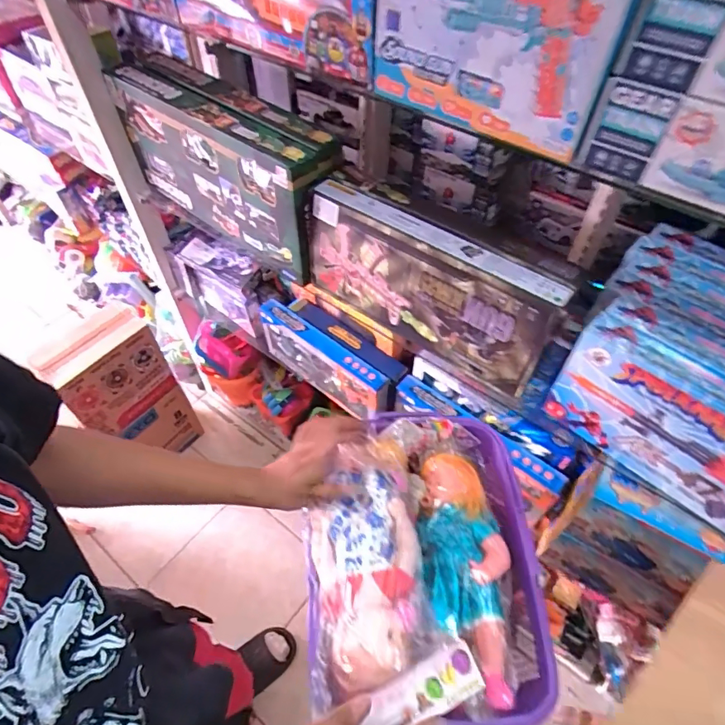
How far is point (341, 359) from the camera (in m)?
1.069
